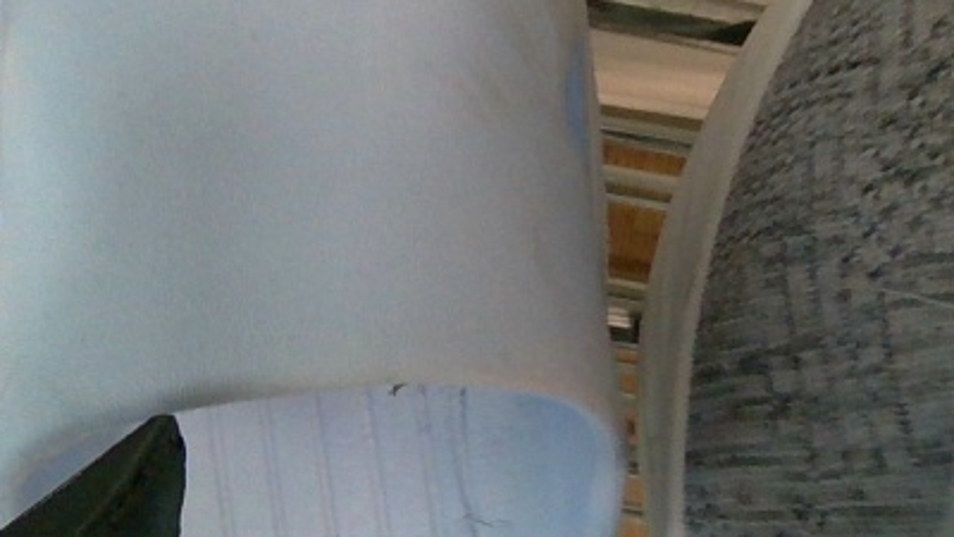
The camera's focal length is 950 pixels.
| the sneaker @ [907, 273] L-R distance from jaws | right: 39 millimetres |
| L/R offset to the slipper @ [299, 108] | left: 33 millimetres |
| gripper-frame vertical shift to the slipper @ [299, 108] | up: 24 millimetres |
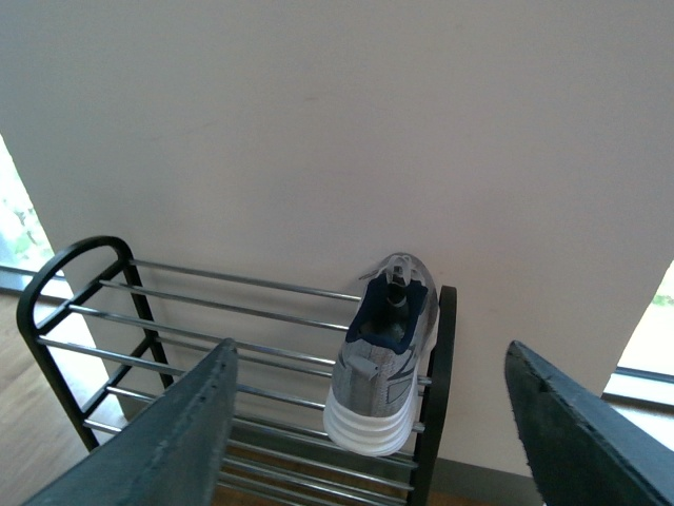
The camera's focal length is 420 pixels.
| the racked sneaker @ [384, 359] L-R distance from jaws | right: 30 millimetres |
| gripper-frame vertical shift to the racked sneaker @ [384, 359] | down: 170 millimetres |
